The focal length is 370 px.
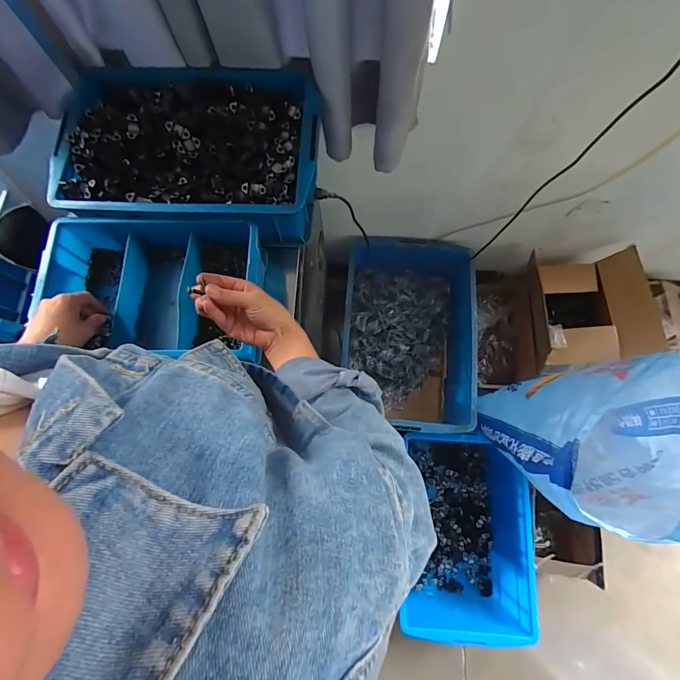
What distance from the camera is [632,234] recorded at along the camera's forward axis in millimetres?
1215

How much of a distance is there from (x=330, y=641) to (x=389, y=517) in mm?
76

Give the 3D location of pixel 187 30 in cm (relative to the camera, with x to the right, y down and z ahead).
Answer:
(-24.5, -49.8, 58.8)

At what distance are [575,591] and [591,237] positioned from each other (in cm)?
125.9

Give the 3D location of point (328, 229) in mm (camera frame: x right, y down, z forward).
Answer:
(-40, -375, 1244)

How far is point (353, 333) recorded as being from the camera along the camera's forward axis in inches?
60.57

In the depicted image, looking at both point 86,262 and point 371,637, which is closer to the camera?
point 371,637

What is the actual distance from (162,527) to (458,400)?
1241mm

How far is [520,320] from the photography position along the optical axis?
1.432 m

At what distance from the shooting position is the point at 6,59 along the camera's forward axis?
67.1 cm

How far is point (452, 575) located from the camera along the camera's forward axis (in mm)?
1356

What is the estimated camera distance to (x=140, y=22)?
22.86 inches

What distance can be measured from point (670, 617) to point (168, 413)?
1.892m

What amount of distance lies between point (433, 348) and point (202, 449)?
4.652ft

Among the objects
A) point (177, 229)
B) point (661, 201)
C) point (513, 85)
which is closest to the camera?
point (177, 229)

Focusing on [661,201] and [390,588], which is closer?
[390,588]

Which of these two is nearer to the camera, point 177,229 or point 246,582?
point 246,582

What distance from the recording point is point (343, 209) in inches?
46.63

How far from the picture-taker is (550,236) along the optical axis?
125.7 centimetres

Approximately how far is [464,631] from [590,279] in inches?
48.11

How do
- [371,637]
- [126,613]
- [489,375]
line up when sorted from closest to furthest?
1. [126,613]
2. [371,637]
3. [489,375]

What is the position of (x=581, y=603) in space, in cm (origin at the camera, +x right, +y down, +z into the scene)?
(85.7, 93.5, 129.9)

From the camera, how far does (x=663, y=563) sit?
136.2 centimetres
